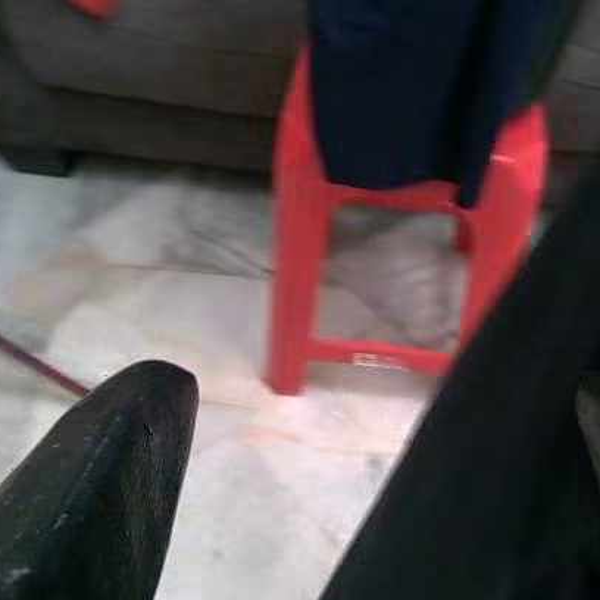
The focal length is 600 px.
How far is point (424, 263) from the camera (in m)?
1.02
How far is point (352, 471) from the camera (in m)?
0.83
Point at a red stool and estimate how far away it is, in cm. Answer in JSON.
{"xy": [494, 231], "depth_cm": 61.7}
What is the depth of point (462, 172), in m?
0.54
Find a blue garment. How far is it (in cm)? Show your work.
Location: (419, 80)
Opposite edges: (313, 102), (524, 102)
Apparent size = 524 − 313 = 211 px
Physical size ≈ 17.1 cm
Depth = focal length × physical size / apparent size = 600 × 17.1 / 211 = 48.6 cm
